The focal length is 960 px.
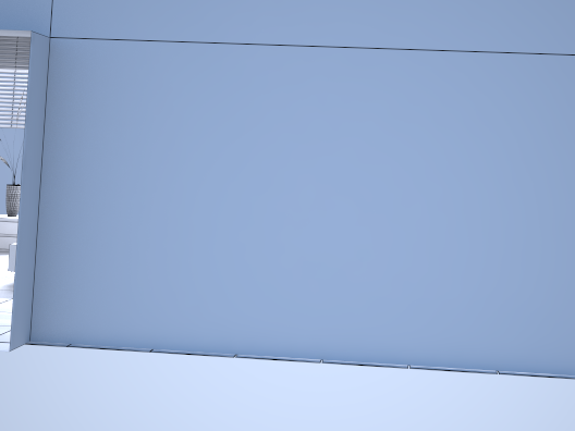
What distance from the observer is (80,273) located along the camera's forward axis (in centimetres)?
714

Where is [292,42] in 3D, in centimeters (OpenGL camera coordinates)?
(3, 124, -687)

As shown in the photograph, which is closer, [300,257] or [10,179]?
[300,257]

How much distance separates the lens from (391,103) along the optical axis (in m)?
6.80

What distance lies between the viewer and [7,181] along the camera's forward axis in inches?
1004

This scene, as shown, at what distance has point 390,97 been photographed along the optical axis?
680cm

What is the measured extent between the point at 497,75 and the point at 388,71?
30.4 inches

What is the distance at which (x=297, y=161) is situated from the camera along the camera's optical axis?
22.7 ft

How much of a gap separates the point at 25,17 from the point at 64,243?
5.56 ft

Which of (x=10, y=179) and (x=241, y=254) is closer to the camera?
(x=241, y=254)

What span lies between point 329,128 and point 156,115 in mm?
1272

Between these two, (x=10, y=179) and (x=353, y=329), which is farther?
(x=10, y=179)

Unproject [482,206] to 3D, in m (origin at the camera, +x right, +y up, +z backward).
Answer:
(1.37, 0.06, -6.76)

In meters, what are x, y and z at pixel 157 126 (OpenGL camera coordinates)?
(-0.95, 0.65, -7.02)

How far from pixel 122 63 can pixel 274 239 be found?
5.61 feet

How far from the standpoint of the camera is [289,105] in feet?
22.6

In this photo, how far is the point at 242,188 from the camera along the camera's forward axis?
22.8 feet

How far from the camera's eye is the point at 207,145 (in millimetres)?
6978

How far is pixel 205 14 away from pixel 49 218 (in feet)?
6.15

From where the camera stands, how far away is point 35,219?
711 centimetres

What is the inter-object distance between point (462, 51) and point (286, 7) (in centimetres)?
131
